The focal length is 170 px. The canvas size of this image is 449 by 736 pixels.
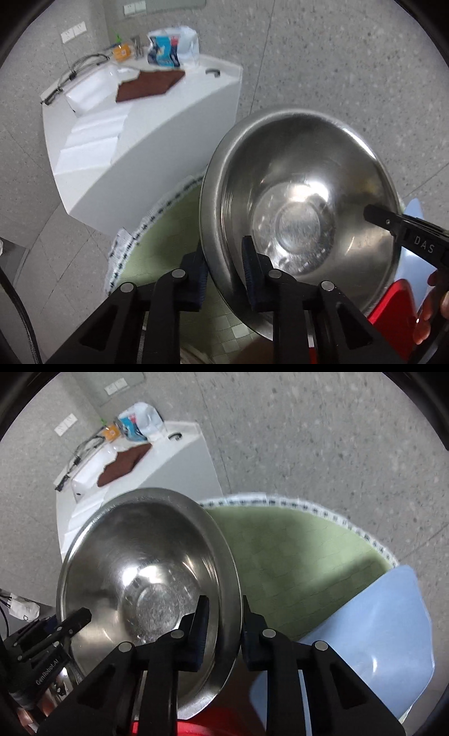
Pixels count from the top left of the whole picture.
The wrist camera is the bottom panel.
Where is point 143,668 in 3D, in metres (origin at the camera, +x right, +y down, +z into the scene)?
(-0.037, 0.054, 0.063)

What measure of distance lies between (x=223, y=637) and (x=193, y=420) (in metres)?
0.559

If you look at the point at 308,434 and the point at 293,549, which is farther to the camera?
the point at 308,434

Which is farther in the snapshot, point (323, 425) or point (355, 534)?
point (323, 425)

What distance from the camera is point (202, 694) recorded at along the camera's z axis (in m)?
0.075

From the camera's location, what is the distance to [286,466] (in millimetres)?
352

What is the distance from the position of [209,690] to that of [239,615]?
49mm

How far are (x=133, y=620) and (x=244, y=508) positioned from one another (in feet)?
0.603

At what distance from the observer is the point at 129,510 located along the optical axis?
0.490 ft

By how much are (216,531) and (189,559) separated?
0.203 feet

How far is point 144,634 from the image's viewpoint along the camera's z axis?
15.9cm

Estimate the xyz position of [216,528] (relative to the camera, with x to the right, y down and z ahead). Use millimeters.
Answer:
(-4, -19, 116)

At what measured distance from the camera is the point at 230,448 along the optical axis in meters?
0.428

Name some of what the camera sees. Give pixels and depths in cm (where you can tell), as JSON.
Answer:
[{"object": "blue plate", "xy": [379, 624]}, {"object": "mat", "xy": [295, 562], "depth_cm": 16.3}]

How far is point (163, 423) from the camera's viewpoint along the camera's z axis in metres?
0.464

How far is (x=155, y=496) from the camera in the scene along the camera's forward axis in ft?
0.450

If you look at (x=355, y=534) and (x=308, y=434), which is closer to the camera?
(x=355, y=534)

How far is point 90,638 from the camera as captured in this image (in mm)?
136
